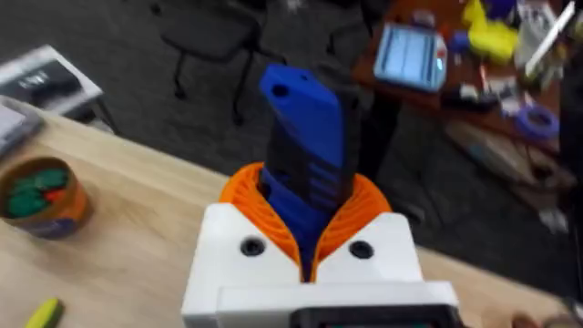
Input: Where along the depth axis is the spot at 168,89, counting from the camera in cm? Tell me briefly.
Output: Estimated at 247 cm.
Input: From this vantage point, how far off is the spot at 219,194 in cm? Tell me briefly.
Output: About 75 cm from the camera.
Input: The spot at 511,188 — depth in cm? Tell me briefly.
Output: Around 203 cm.
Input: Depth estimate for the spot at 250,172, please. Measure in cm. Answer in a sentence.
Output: It's roughly 17 cm from the lens.
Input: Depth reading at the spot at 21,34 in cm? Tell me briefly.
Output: Roughly 278 cm.
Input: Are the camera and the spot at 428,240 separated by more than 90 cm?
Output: Yes.
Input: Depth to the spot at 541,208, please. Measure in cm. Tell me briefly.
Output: 196 cm.
